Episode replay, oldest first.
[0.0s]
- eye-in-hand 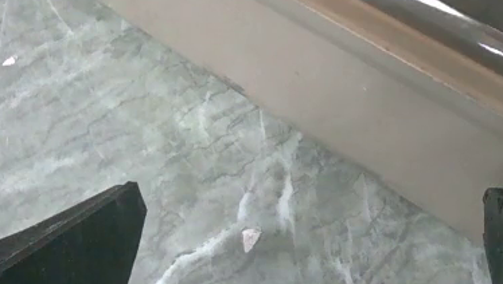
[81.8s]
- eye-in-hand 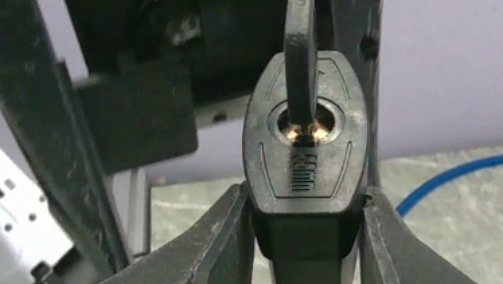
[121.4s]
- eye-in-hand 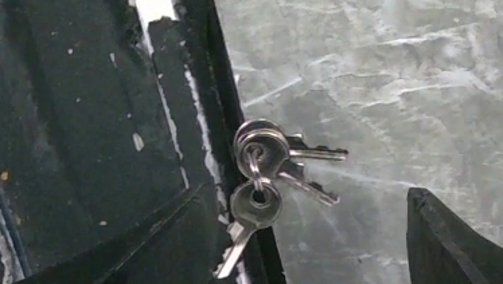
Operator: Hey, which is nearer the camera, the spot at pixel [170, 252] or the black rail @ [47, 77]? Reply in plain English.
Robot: Between the spot at pixel [170, 252] and the black rail @ [47, 77], the one closer to the camera is the spot at pixel [170, 252].
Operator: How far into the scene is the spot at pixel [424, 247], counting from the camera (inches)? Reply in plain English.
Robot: From the look of it, the spot at pixel [424, 247] is 4 in from the camera.
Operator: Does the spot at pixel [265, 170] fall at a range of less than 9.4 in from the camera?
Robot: yes
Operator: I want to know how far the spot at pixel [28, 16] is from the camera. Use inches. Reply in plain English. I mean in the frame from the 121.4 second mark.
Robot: The camera sees the spot at pixel [28, 16] at a depth of 6 in.
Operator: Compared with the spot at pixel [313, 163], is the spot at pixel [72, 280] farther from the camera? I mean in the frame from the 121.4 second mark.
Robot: no
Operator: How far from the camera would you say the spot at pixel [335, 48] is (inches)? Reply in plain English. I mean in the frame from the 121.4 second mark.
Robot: The spot at pixel [335, 48] appears at a camera distance of 6 in.
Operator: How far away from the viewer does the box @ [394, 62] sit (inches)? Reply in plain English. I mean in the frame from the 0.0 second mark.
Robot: The image puts the box @ [394, 62] at a depth of 5 in.
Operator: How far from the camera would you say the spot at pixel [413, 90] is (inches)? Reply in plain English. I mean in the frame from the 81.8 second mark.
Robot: The depth of the spot at pixel [413, 90] is 31 in.
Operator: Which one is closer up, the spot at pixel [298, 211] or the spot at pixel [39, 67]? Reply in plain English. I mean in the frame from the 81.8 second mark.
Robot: Of the spot at pixel [298, 211] and the spot at pixel [39, 67], the camera is closer to the spot at pixel [298, 211].
